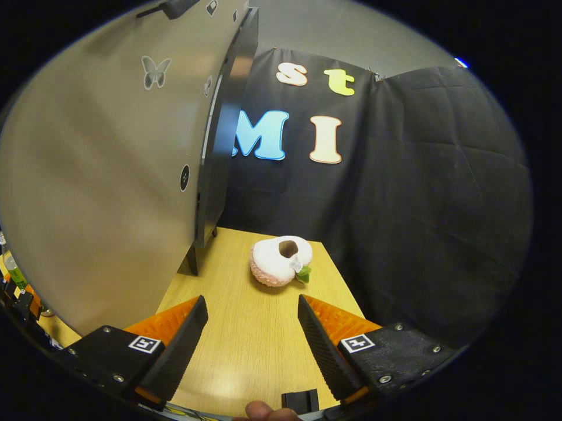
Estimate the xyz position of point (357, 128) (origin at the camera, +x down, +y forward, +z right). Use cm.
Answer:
(-43.2, 75.0, 37.8)

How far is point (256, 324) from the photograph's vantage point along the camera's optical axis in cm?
31.0

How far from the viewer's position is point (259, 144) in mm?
727

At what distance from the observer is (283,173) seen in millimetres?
752

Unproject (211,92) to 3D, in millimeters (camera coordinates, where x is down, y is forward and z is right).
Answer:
(-229, 238, -107)

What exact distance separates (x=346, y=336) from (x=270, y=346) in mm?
285

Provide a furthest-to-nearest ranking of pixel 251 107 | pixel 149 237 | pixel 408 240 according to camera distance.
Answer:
1. pixel 251 107
2. pixel 408 240
3. pixel 149 237

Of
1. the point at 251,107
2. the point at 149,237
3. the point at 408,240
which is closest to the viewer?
the point at 149,237

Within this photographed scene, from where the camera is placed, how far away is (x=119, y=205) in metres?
0.097

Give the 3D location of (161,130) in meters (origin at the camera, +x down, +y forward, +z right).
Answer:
(-0.089, 0.135, -0.109)

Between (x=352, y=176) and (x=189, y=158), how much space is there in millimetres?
708

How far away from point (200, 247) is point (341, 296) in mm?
399

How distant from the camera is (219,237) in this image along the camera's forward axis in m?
0.597

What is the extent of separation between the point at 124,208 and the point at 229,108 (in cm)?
35.2

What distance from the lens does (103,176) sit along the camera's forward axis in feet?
0.239

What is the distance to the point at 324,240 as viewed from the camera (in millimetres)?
806

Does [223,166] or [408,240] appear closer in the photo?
[223,166]

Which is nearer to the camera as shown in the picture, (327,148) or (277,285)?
(277,285)

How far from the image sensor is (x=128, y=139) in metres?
0.089

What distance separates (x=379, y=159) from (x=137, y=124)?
843 millimetres

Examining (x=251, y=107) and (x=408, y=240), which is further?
(x=251, y=107)

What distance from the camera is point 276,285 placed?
0.415 m

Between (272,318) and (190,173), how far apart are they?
36.1cm
